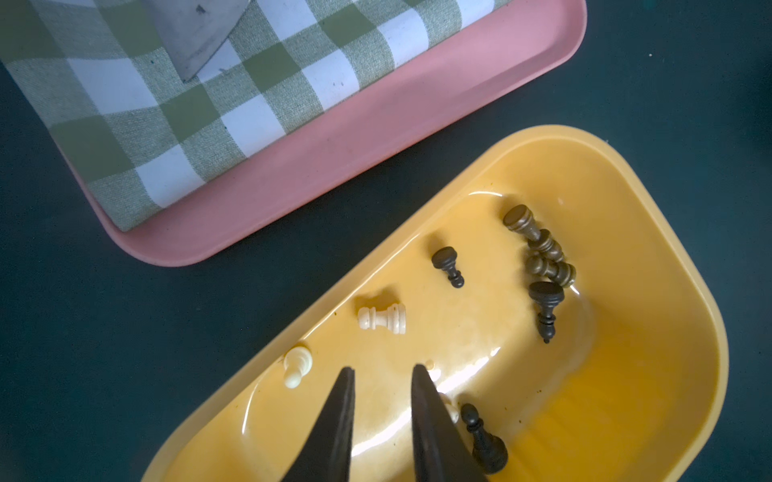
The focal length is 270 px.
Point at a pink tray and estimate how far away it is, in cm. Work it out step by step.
Pixel: (375, 137)
Endpoints: (105, 229), (581, 42)
Size in the image = √((581 − 105)² + (229 − 42)²) = 511 px
Actual size ≈ 28.5 cm
Depth = focal length × actual size ÷ size in the image = 270 × 28.5 ÷ 511 = 15.1 cm
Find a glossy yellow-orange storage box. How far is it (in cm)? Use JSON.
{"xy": [652, 233], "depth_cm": 12.4}
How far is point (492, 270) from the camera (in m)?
0.175
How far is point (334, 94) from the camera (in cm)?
14.4
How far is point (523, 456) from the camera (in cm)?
16.3
